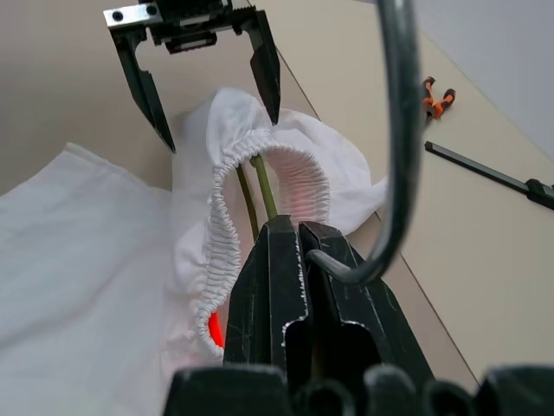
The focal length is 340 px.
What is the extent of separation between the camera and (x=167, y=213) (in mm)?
275

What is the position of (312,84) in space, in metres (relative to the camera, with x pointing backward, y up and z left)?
(-0.467, 0.163, -0.057)

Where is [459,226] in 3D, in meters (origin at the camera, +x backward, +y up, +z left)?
(-0.379, -0.025, -0.210)

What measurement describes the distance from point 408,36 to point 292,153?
12.7 centimetres

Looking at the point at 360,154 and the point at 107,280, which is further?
the point at 360,154

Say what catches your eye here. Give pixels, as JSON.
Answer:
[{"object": "wire hanger", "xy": [267, 191]}]

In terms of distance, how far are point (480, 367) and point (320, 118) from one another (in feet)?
0.995

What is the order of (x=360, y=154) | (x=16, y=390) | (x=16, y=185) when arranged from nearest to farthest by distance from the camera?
(x=16, y=390) → (x=16, y=185) → (x=360, y=154)

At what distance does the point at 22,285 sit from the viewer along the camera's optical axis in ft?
0.701

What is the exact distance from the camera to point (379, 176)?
39.0cm

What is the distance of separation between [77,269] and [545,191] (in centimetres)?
53.7

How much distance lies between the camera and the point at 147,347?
21.3 centimetres

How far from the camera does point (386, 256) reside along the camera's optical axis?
0.198 feet

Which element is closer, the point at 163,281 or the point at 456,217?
the point at 163,281

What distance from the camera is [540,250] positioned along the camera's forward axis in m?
0.399

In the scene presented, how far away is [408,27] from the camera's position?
0.044 m

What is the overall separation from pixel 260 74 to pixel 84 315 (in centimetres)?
20.8

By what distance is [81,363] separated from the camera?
19.8cm
